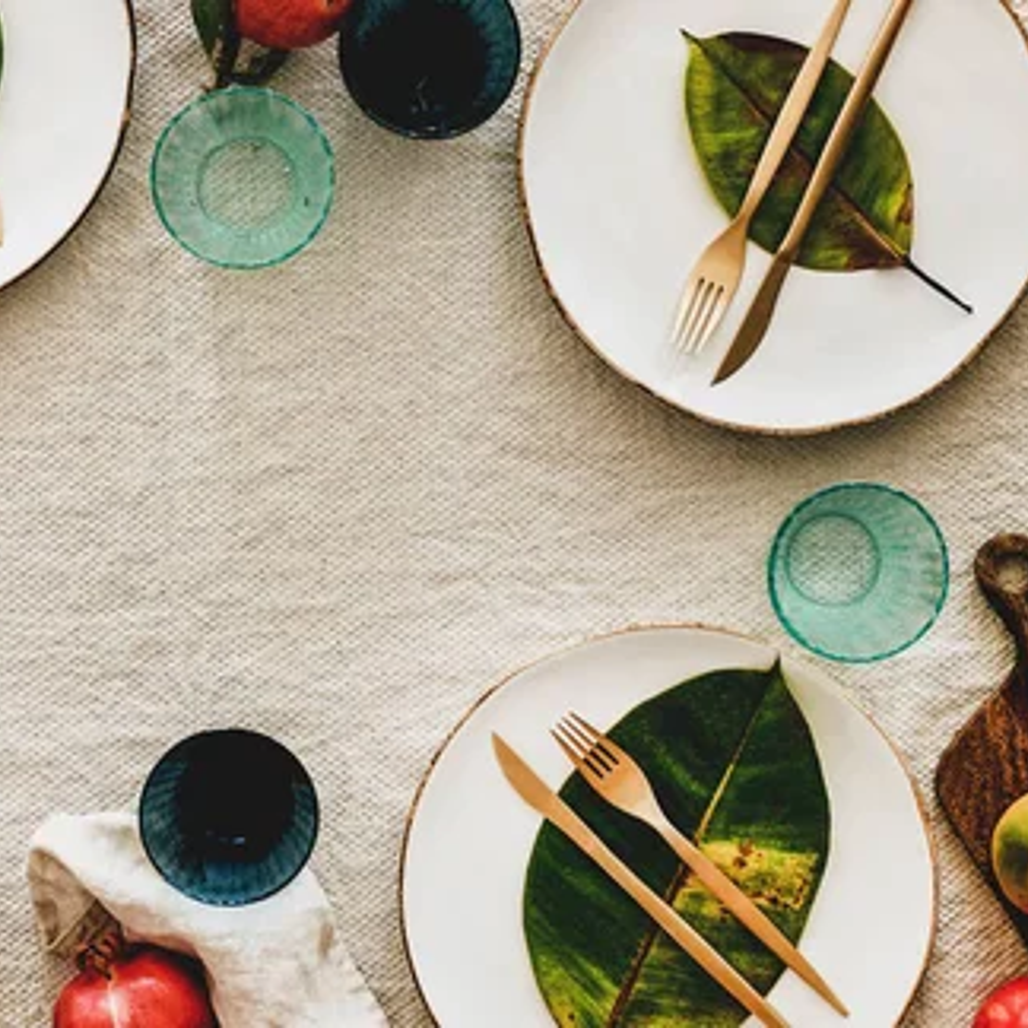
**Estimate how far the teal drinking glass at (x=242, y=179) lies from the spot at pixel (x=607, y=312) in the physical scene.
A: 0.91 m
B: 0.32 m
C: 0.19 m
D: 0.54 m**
C: 0.19 m

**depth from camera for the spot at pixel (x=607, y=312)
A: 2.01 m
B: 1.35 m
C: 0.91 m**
B: 1.35 m

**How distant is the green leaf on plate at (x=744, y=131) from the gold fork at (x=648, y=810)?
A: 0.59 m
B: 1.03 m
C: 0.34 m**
C: 0.34 m

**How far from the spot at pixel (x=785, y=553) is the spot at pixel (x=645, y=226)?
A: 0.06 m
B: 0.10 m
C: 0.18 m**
C: 0.18 m

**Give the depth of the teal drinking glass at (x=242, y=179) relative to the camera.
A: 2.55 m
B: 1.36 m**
B: 1.36 m

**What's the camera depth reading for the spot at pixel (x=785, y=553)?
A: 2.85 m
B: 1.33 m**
B: 1.33 m

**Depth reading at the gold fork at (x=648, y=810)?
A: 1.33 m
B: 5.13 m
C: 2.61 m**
A: 1.33 m

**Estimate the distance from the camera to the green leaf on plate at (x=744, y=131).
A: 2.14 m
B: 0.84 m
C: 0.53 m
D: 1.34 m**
D: 1.34 m

